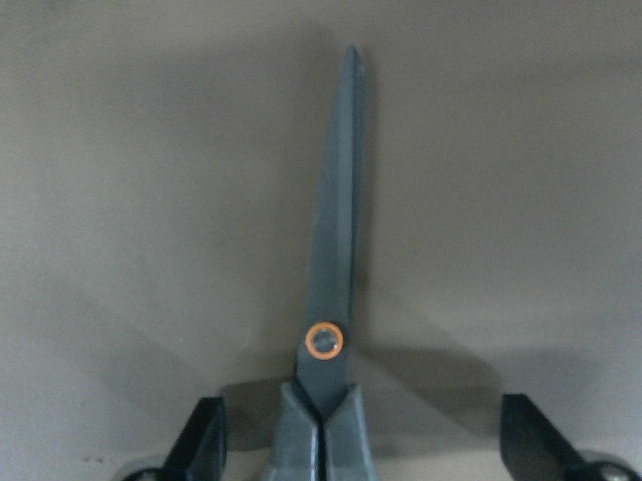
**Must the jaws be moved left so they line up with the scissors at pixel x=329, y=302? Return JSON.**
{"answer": true}

